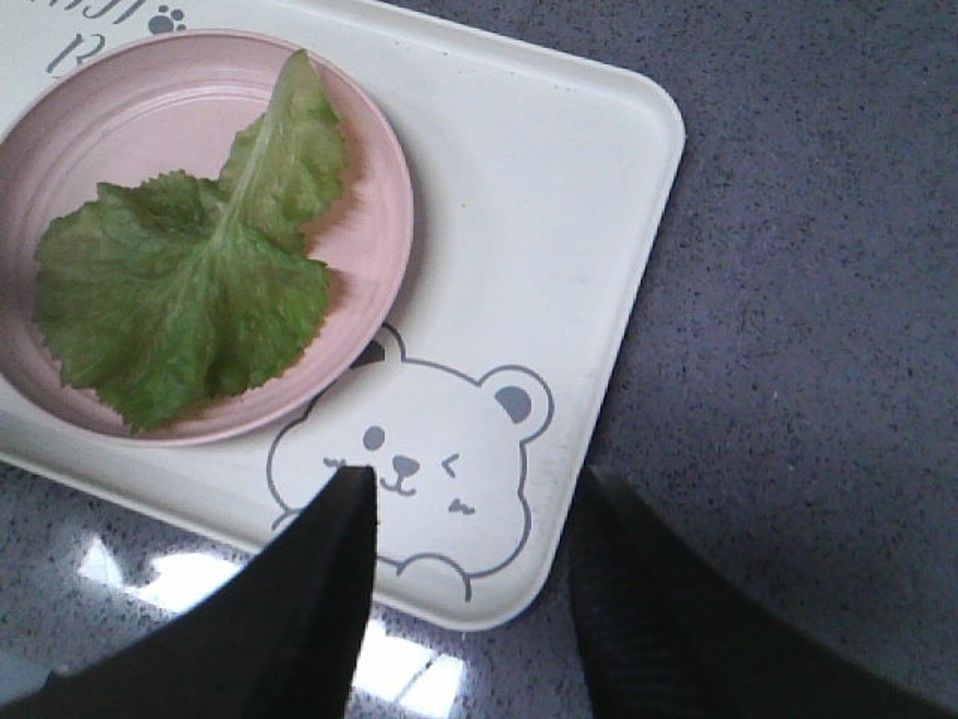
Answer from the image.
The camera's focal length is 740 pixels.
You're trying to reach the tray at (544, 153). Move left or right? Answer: right
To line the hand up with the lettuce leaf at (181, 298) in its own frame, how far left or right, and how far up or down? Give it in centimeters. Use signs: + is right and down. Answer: -12.2, 2.7
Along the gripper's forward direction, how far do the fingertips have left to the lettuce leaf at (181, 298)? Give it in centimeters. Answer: 19.7
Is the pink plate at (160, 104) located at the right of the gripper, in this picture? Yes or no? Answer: no
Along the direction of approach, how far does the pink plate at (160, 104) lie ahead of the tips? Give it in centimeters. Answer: 28.5
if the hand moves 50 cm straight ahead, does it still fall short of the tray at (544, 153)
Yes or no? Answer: no
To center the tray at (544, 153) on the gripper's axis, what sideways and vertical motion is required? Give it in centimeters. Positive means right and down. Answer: 3.4, -2.5
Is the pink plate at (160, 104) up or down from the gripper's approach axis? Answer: up
